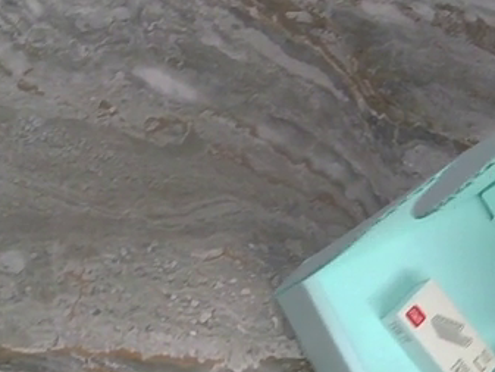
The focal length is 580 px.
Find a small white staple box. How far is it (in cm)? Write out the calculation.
Pixel: (431, 328)
Edges: (418, 364), (467, 323)
Size in pixels = sqrt((467 - 418)^2 + (364 - 323)^2) = 64 px
True size: about 3.1 cm
Distance from the camera = focal length * true size / size in pixels = 580 * 3.1 / 64 = 28.1 cm
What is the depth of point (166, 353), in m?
0.25
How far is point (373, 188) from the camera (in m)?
0.32
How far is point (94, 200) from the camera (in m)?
0.26
